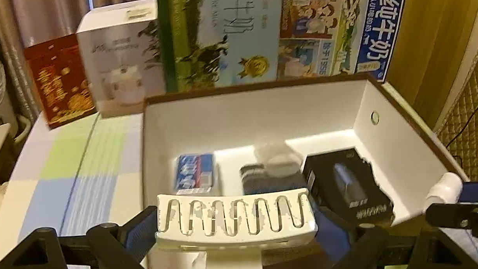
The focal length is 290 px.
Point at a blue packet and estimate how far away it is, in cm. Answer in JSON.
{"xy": [196, 173], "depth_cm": 36.5}
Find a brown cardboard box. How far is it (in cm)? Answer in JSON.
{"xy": [370, 95], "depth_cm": 42.4}
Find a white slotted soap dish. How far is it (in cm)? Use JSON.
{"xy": [235, 221], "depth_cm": 13.5}
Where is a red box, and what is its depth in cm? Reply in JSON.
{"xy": [59, 79], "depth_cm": 43.6}
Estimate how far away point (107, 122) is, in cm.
50.1
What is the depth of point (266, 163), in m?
0.401
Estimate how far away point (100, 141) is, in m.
0.463
